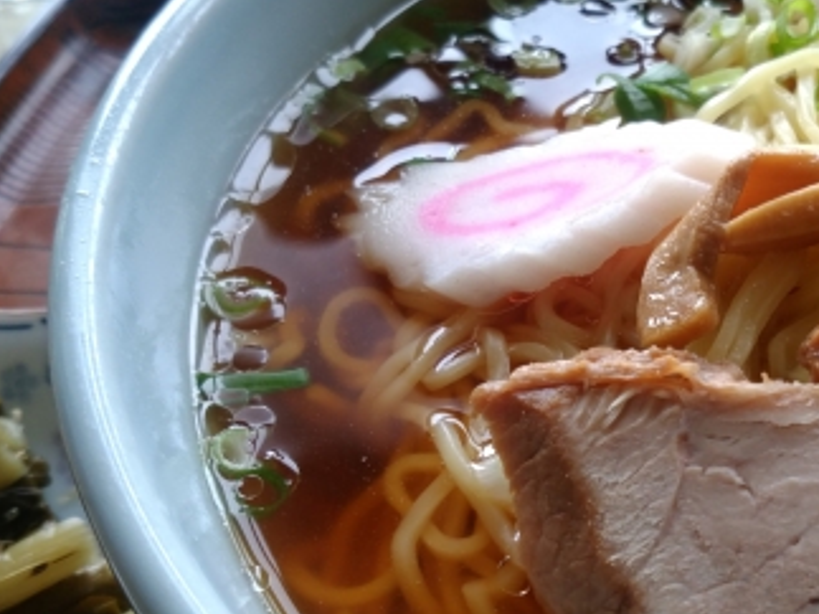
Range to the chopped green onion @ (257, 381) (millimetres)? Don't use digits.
two hundred twenty-seven millimetres
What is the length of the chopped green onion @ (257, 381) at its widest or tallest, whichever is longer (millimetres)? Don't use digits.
fourteen millimetres
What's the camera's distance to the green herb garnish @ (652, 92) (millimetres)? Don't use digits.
two hundred sixty millimetres
